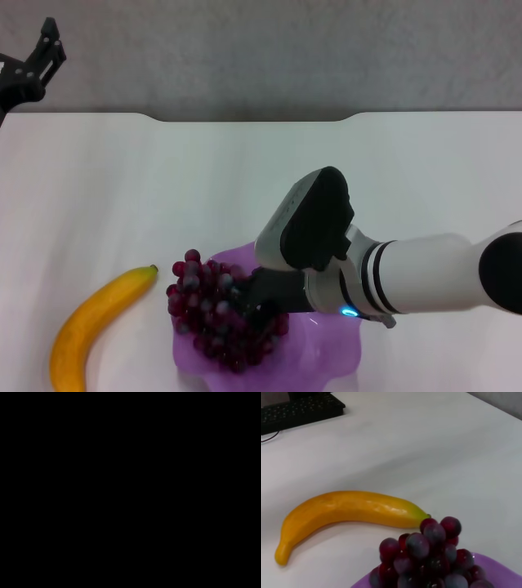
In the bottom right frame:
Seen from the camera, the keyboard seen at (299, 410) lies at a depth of 523mm.
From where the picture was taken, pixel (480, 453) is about 443mm away.
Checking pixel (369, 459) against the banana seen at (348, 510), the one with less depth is the banana seen at (348, 510).
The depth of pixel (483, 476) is 400mm.
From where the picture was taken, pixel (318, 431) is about 494mm away.
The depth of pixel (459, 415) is 542mm.
